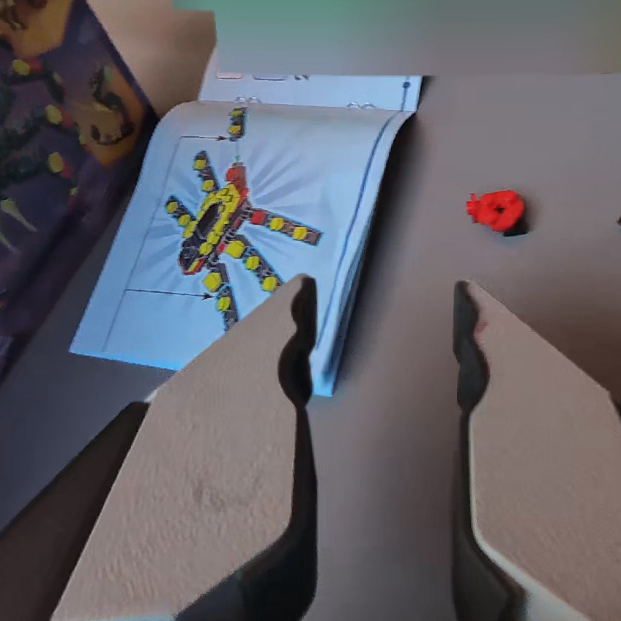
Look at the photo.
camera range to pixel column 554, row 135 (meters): 0.223
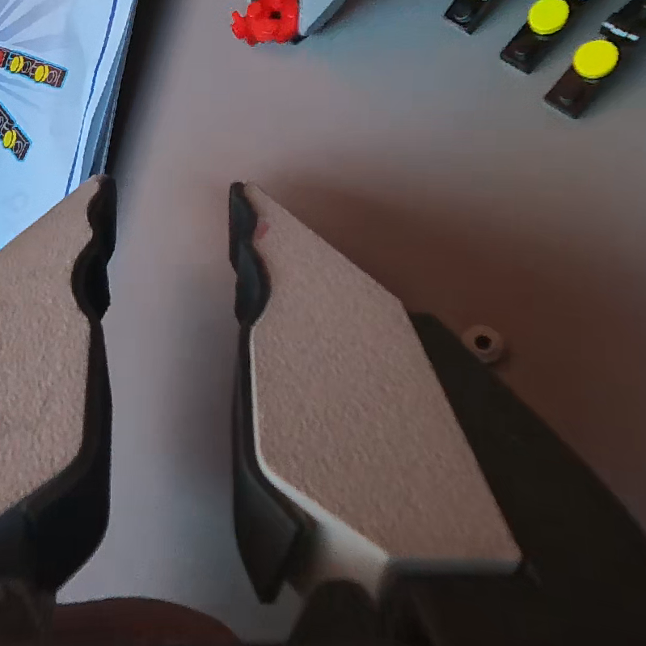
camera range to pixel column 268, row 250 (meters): 0.107
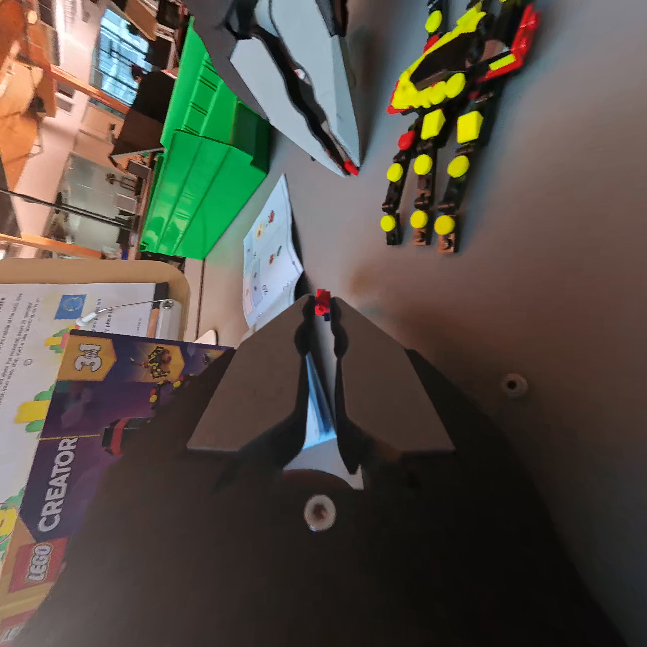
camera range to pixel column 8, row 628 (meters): 0.138
